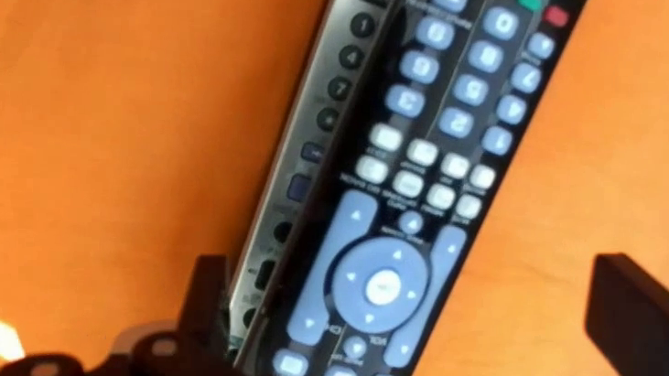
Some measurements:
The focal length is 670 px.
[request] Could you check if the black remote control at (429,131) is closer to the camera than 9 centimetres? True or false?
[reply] False
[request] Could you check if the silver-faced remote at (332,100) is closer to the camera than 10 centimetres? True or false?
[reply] False
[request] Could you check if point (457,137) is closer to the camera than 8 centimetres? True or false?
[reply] False
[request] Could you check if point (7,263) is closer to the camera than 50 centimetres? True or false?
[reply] True
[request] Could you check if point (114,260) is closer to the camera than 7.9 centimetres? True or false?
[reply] False
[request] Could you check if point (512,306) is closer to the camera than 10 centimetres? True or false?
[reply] False
